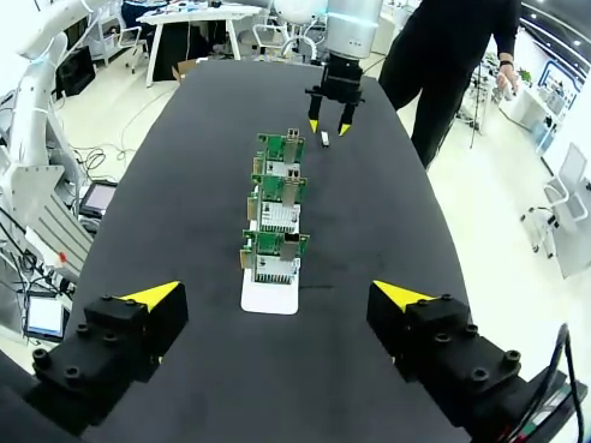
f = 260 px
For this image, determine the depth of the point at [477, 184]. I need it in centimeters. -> Maybe 177.8 cm.
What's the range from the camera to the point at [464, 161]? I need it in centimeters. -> Maybe 192.7 cm.
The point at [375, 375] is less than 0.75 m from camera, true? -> Yes
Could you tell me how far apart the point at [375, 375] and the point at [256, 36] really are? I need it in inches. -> 109.1 in
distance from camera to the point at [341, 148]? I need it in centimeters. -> It's about 55.2 cm away.
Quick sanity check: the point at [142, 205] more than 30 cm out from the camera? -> Yes
